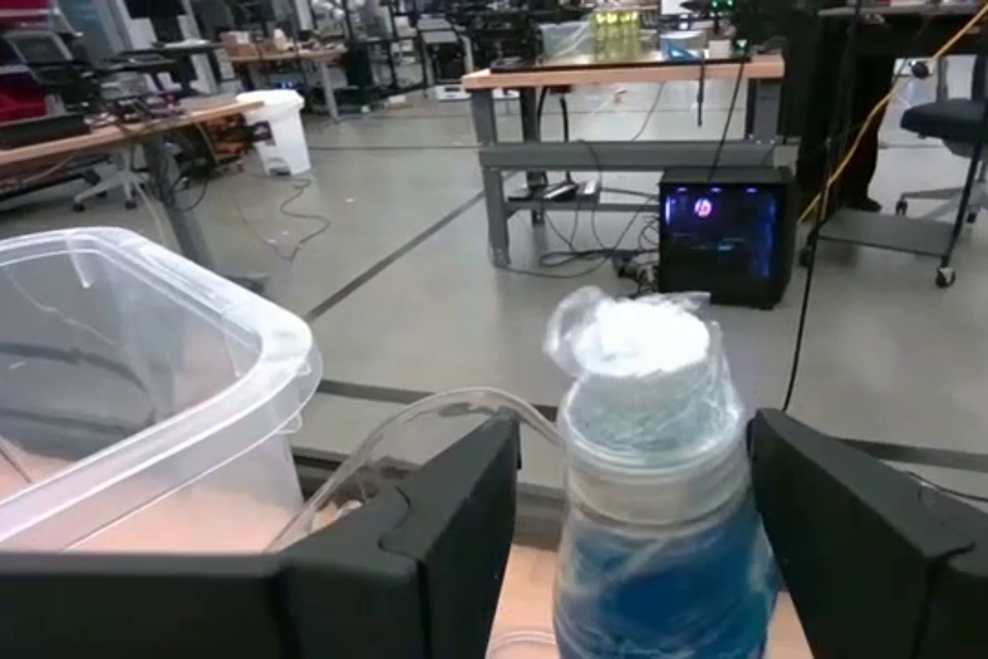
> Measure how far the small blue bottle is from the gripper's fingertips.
1.4 cm
